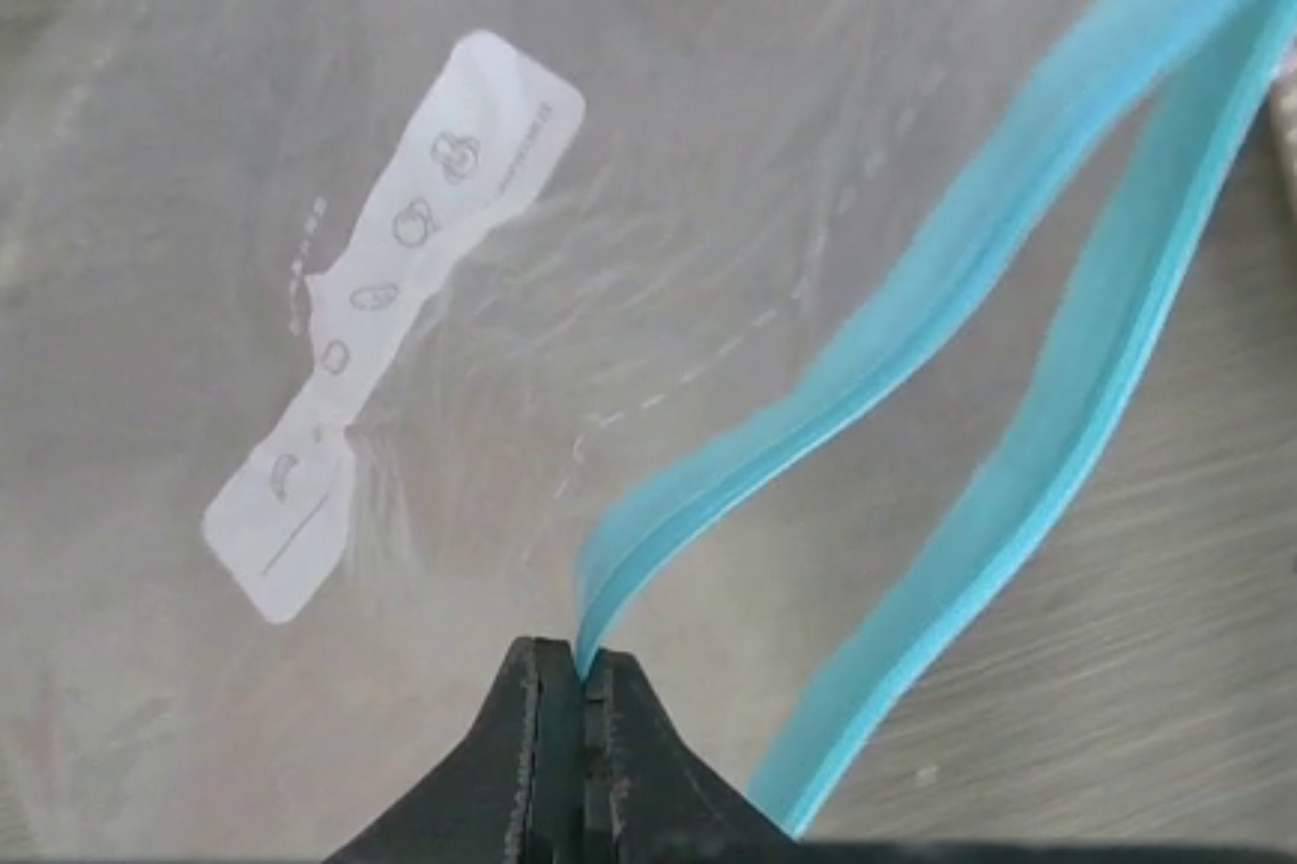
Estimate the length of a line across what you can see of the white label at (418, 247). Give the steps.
Actual span ≈ 17.9 cm
Endpoints: (235, 578), (524, 58)
Span in pixels = √((524 − 235)² + (578 − 58)²) = 595 px
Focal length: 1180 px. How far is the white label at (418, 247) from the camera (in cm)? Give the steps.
Depth = focal length × actual span ÷ span in pixels = 1180 × 17.9 ÷ 595 = 35.5 cm
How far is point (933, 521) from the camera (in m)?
0.411
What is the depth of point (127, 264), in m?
0.333
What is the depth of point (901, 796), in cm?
42.6
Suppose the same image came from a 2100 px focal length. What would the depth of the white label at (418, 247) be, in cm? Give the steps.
Depth = focal length × actual span ÷ span in pixels = 2100 × 17.9 ÷ 595 = 63.2 cm
